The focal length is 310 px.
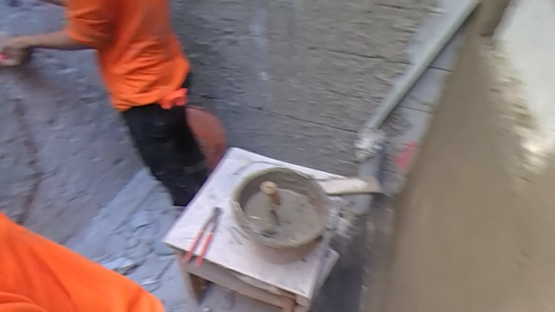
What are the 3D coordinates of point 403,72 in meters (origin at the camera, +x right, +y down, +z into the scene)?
(0.499, -0.334, 1.245)

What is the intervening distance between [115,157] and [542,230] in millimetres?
1709

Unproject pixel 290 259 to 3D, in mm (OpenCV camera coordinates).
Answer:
(40, 321, 969)

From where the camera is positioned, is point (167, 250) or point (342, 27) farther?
point (167, 250)

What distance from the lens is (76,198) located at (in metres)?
1.49

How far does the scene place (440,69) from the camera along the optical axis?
118.5cm

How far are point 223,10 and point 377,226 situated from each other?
4.328ft

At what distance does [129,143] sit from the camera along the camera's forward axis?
1653 millimetres

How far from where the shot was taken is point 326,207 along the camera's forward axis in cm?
87.3

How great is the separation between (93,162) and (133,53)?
2.550 feet

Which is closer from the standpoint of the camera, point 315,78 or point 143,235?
point 315,78

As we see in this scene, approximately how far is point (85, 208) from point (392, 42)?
1581mm

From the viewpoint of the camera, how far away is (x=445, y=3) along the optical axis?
3.540 ft

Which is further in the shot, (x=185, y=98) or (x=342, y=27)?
(x=342, y=27)

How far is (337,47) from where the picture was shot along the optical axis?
4.241 feet

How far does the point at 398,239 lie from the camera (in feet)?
4.51

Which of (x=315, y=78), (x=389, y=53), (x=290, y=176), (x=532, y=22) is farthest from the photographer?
(x=315, y=78)

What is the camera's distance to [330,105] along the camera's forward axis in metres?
1.49

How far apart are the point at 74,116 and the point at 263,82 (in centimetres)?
86.8

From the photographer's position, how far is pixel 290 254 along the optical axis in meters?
0.97

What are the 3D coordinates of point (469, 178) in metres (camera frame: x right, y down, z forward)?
(0.486, 0.058, 0.793)

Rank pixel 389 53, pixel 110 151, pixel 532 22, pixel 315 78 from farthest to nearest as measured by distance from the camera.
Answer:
pixel 110 151 → pixel 315 78 → pixel 389 53 → pixel 532 22

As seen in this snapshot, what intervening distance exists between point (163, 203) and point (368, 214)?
1.16 m
